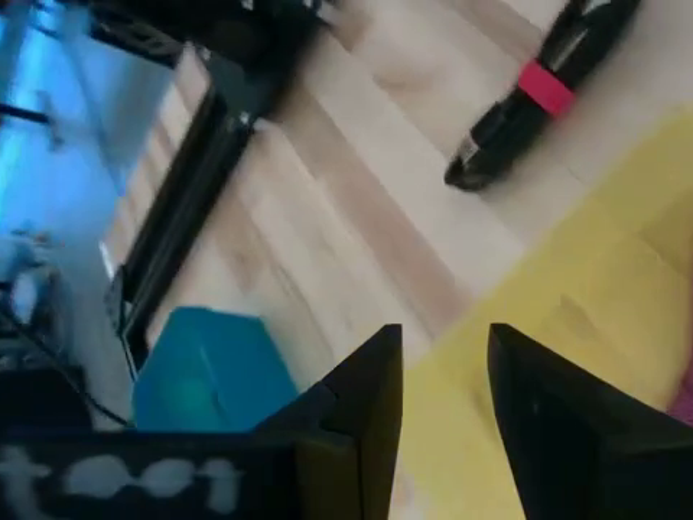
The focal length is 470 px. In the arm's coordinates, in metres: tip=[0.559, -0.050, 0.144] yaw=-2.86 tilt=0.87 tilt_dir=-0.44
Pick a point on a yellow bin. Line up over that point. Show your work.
Yellow bin: pixel (620, 247)
Where the gripper would land: (636, 347)
Gap right in the image ≈ -0.003 m
Gap up in the image ≈ 0.048 m
Image right, in the arm's axes = (cos(yaw), sin(yaw)) = (cos(-2.86), sin(-2.86)) = (-0.961, -0.278)
Image up, in the arm's axes = (-sin(yaw), cos(yaw)) = (0.278, -0.961)
Move = gap right · image right + gap up · image up = -0.003 · (-0.961, -0.278) + 0.048 · (0.278, -0.961) = (0.016, -0.045) m
Goal = tip + move = (0.559, -0.050) + (0.016, -0.045) = (0.575, -0.095) m
Length of the move = √(0.016² + (-0.045)²) = 0.048 m
Lined up before moving (within 0.02 m)? 0.048 ≥ 0.02, so no
